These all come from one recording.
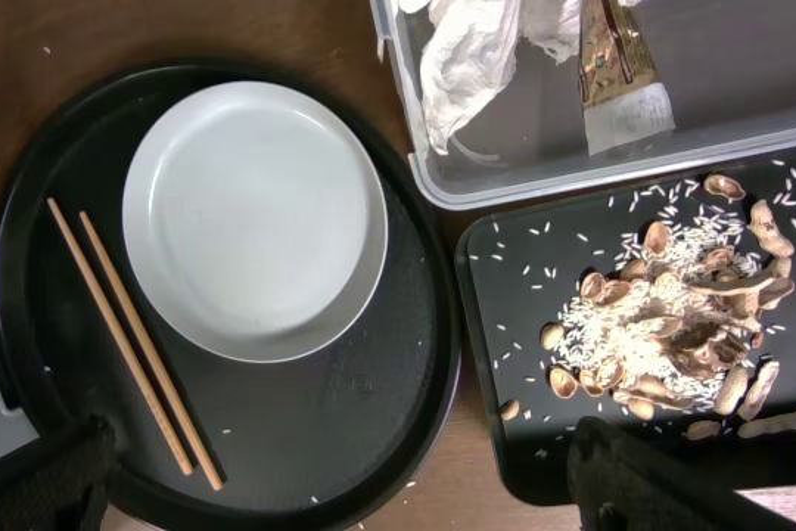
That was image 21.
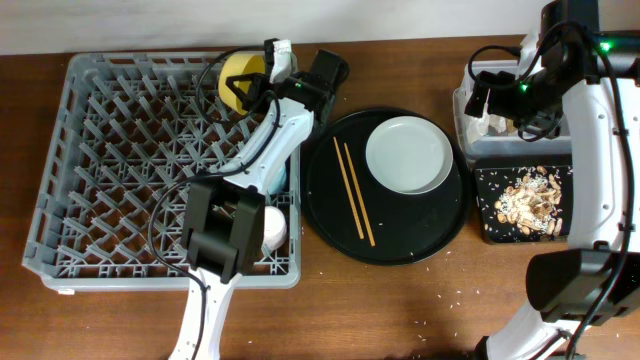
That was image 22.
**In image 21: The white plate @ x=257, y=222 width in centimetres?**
18.5 cm

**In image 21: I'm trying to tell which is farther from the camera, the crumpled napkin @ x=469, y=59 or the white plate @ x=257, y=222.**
The white plate

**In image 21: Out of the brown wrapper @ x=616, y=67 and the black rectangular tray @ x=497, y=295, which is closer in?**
The brown wrapper

